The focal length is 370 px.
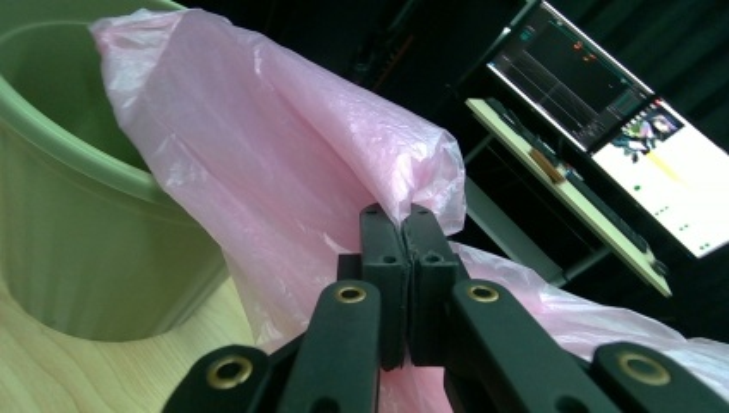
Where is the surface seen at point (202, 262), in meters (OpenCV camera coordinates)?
(-0.104, 0.035, 0.240)

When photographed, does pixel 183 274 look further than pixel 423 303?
Yes

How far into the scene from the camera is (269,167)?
0.459ft

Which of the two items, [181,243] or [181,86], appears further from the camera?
[181,243]

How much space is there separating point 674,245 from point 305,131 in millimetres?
2112

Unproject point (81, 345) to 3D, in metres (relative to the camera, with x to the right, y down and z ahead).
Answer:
(-0.212, 0.103, 0.279)

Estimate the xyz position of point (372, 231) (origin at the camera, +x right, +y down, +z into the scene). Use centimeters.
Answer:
(0.2, 0.6, 9.4)

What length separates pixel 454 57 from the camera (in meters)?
1.691

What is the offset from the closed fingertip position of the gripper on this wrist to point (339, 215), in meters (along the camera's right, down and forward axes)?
(-0.017, -0.005, 0.018)

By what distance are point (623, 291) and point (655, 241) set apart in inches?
11.76

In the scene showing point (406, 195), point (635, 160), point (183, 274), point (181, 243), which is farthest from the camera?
point (635, 160)

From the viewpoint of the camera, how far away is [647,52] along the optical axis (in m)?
1.573

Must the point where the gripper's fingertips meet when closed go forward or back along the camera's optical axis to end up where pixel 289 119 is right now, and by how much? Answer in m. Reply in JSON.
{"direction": "forward", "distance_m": 0.026}

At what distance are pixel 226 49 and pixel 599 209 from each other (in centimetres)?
174.0

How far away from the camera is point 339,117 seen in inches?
4.86

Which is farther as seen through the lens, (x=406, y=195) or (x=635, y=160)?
(x=635, y=160)

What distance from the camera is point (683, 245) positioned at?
5.148ft

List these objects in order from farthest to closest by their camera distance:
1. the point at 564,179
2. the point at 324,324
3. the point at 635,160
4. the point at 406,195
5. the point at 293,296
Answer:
the point at 635,160, the point at 564,179, the point at 293,296, the point at 406,195, the point at 324,324

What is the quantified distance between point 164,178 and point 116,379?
20.9cm

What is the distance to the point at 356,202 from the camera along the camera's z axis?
0.126m

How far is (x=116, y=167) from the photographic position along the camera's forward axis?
0.160 metres

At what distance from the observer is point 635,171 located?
159.9 centimetres

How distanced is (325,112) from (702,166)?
1.928m

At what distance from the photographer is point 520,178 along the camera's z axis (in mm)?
1959

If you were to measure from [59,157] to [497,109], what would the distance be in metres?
1.696

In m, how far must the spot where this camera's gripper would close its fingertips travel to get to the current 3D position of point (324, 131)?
0.043

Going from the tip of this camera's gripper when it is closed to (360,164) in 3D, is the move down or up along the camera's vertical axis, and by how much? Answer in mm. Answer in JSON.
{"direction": "up", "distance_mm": 21}
